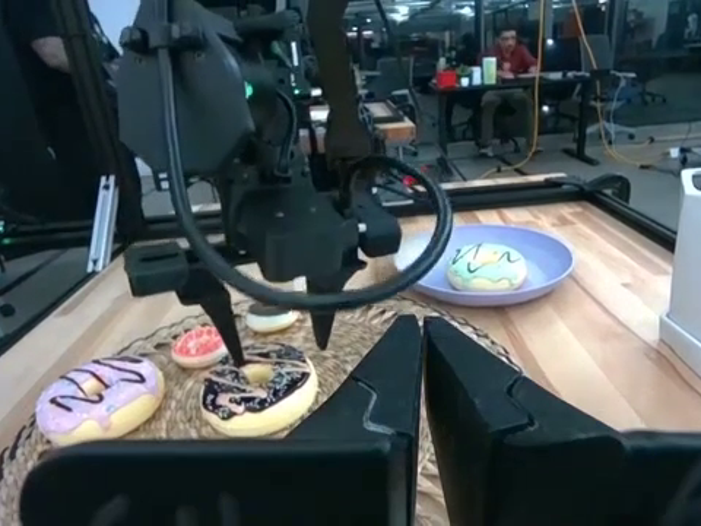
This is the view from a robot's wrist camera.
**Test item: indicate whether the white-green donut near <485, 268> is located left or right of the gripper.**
right

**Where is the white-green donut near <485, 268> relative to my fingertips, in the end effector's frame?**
right: 93mm / down: 121mm / forward: 354mm

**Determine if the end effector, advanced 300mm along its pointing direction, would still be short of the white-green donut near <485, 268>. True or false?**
true

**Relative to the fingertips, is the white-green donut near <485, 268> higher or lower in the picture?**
higher

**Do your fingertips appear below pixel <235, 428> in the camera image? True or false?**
false

